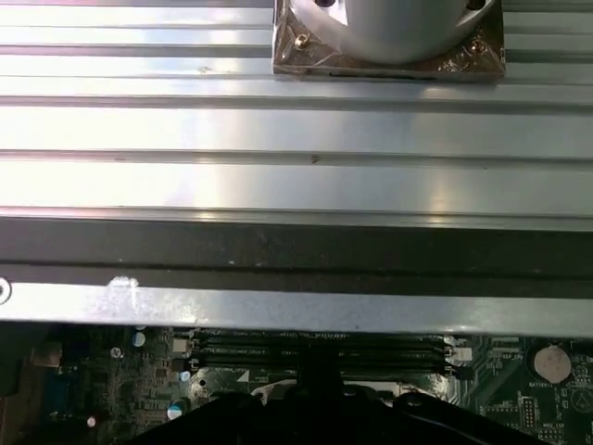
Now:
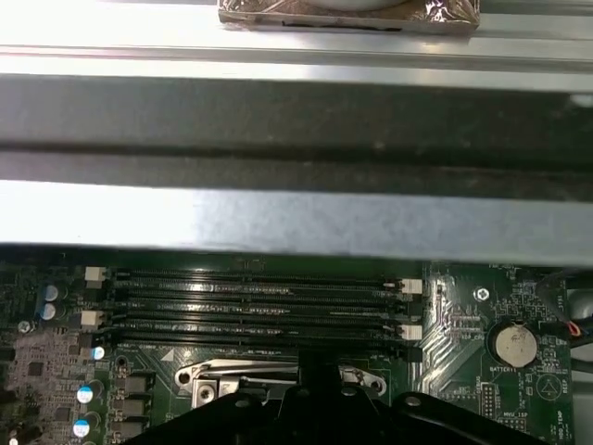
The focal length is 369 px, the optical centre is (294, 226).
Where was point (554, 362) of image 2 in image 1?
[586, 377]
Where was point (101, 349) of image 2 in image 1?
[187, 372]
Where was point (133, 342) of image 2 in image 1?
[214, 365]
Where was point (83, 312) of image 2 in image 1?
[175, 340]
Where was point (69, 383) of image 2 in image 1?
[157, 402]
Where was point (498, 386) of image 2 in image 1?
[537, 399]
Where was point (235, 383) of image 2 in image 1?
hidden
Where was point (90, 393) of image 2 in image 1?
[179, 411]
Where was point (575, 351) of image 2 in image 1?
out of view
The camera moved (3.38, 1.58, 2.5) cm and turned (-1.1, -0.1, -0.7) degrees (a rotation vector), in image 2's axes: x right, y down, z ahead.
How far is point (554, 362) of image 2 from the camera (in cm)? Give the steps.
In image 1: (586, 377)
Lens distortion: small
Corrected for the turn = (586, 377) rotated by (1.1, 0.1, 0.7) degrees = (583, 373)
Disparity in x = 583 - 554 = 29 px
Pixels from centre = 583 - 294 = 289 px
Depth = (focal length · move right - pixels from centre · move ahead) / disparity = (369 · 3.38 - 289 · 2.5) / 29 = (1247.22 - 722.5) / 29 = 524.72 / 29 = 18.1 cm
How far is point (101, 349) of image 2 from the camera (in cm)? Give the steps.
In image 1: (187, 372)
Lens distortion: small
Corrected for the turn = (187, 372) rotated by (1.1, 0.1, 0.7) degrees = (187, 362)
Disparity in x = 187 - 101 = 86 px
Pixels from centre = 187 - 294 = -107 px
Depth = (focal length · move right - pixels from centre · move ahead) / disparity = (369 · 3.38 - (-107) · 2.5) / 86 = (1247.22 - (-267.5)) / 86 = 1514.72 / 86 = 17.6 cm
